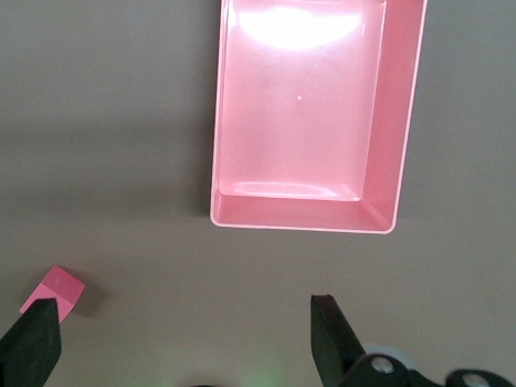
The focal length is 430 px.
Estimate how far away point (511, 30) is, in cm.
59.9
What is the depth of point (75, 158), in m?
0.640
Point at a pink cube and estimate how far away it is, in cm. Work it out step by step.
Pixel: (60, 285)
Edge pixels: (38, 287), (70, 312)
Apparent span = √((70 − 38)² + (312 − 287)²) = 41 px
Physical span ≈ 5.8 cm
Distance from the camera = focal length × physical span ÷ apparent span = 430 × 5.8 ÷ 41 = 60.8 cm
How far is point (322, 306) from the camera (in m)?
0.138
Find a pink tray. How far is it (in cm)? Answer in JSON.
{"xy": [319, 45], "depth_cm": 60.4}
